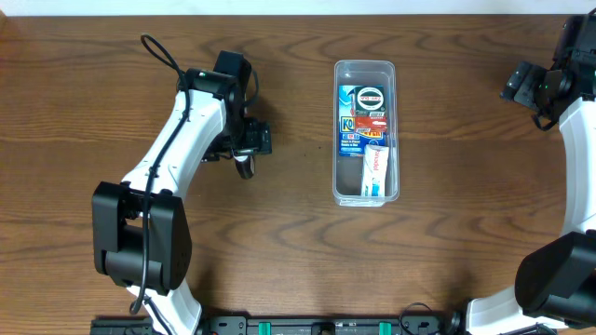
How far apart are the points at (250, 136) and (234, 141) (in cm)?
4.2
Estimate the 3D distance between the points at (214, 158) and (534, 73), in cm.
58.0
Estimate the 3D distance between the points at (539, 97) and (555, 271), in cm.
31.9
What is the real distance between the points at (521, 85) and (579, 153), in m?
0.246
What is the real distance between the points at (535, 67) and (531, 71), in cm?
0.8
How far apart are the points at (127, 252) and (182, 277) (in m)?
0.076
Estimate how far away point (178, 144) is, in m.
0.513
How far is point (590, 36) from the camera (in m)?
0.554
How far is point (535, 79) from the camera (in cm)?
68.9
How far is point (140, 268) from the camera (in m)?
0.477
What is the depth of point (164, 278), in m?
0.476
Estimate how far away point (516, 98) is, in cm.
70.0
